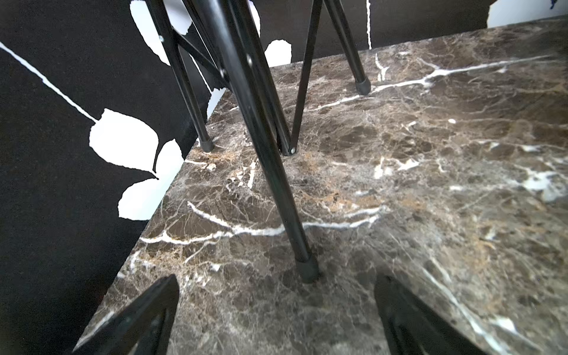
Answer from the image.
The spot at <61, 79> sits 21.9 cm from the camera.
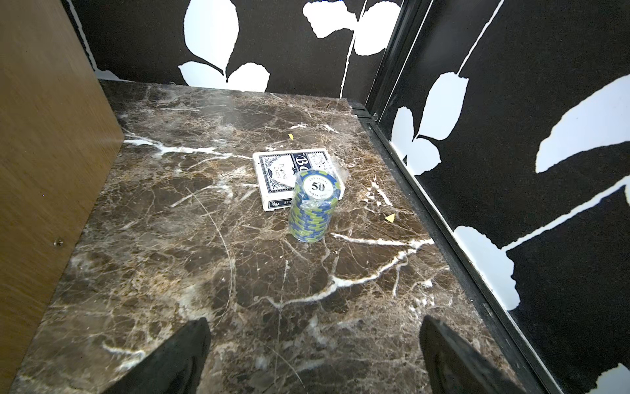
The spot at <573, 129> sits 20.3 cm from the camera.
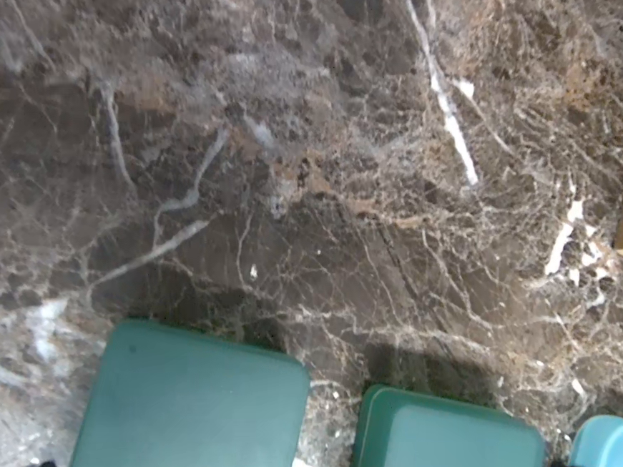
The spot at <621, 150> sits 24.6 cm from the camera.
